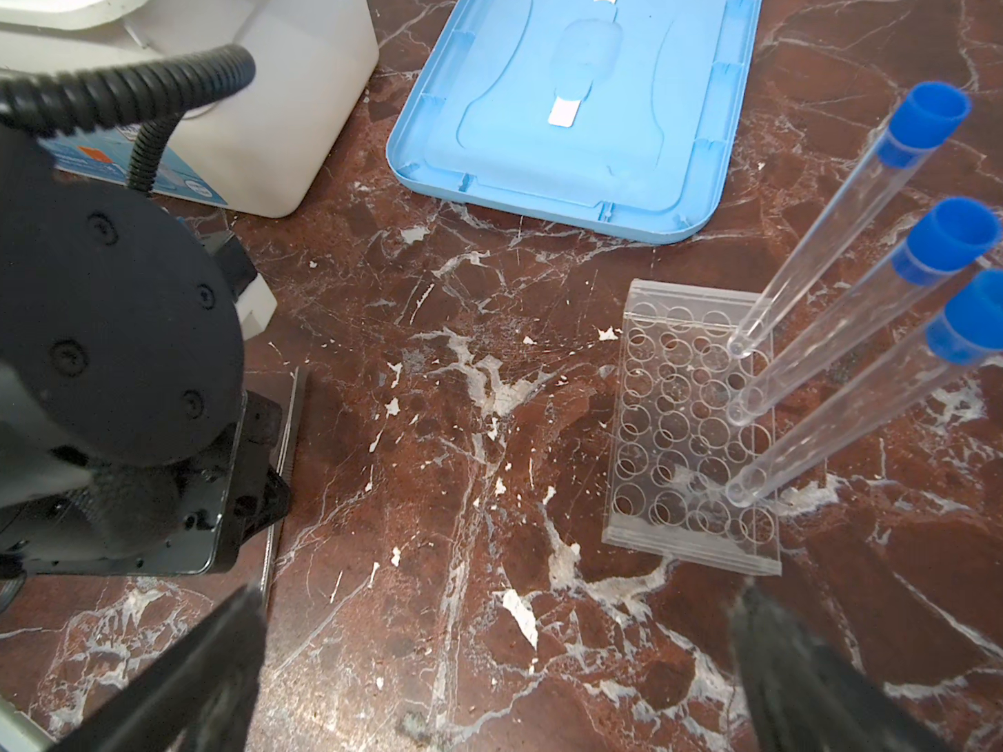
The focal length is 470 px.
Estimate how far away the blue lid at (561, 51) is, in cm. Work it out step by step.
Actual span ~ 25.2 cm
Opposite edges: (445, 27), (743, 91)
Apparent span = sqrt((743 - 445)**2 + (91 - 27)**2) = 305 px
Depth = focal length * actual span / apparent span = 470 * 25.2 / 305 = 38.8 cm
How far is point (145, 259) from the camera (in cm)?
10.4
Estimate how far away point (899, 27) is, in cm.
36.4
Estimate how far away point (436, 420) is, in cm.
28.8
